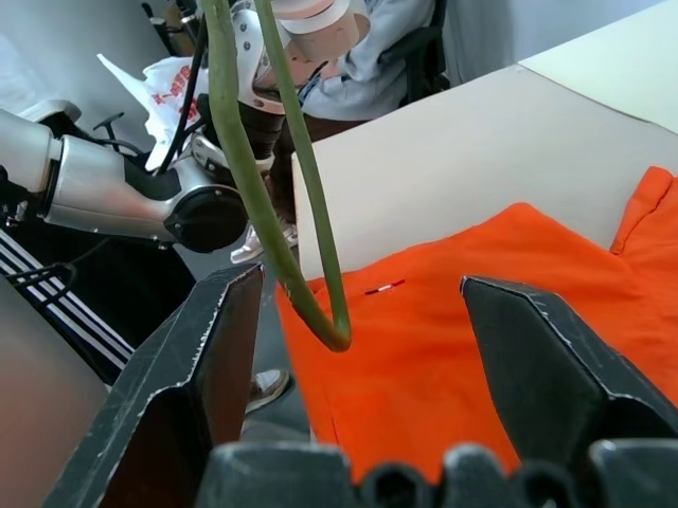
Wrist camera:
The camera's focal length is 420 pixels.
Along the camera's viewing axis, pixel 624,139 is 43 cm out.
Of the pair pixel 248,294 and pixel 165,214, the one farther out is pixel 165,214.
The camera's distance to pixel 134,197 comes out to 32 cm.
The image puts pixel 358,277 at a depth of 37 cm.
